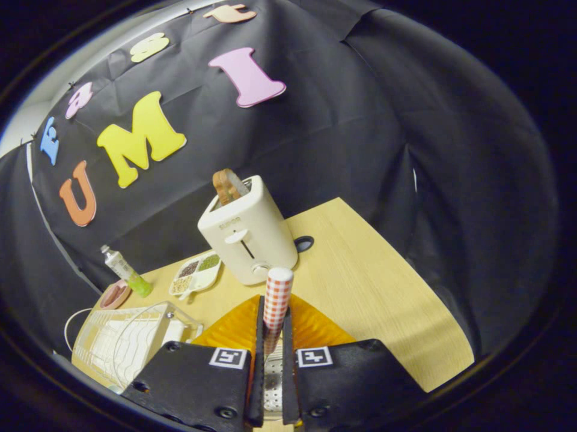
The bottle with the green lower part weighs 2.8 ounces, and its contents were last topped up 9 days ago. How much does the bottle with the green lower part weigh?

It weighs 2.8 ounces.

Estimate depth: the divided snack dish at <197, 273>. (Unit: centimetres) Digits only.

43.3

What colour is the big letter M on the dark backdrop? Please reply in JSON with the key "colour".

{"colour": "yellow"}

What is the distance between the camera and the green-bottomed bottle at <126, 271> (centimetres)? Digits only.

38.8

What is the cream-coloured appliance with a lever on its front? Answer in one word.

Toaster

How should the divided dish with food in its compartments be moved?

Keep it level to avoid spilling.

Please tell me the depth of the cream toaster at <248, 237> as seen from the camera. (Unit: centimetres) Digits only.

27.7

